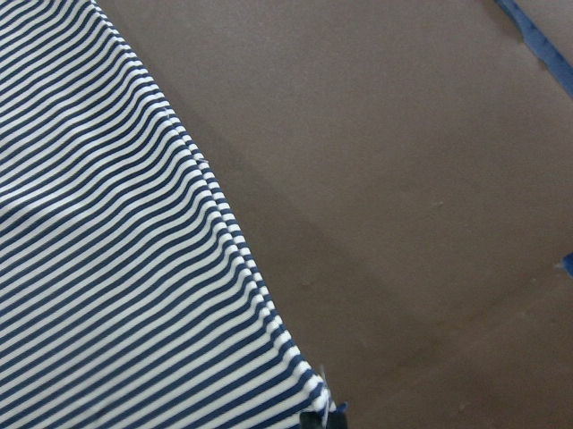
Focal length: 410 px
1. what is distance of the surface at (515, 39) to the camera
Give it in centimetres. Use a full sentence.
From the lens, the surface at (515, 39) is about 21.4 cm away.
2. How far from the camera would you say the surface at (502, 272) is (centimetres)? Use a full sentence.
In this image, the depth of the surface at (502, 272) is roughly 19.6 cm.
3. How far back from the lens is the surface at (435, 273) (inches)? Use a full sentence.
The surface at (435, 273) sits 7.8 in from the camera.
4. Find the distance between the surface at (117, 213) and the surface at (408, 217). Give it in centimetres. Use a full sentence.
The distance from the surface at (117, 213) to the surface at (408, 217) is 14.6 cm.
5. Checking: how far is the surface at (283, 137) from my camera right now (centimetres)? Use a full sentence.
The camera is separated from the surface at (283, 137) by 21.9 cm.
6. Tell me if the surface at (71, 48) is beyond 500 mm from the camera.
No
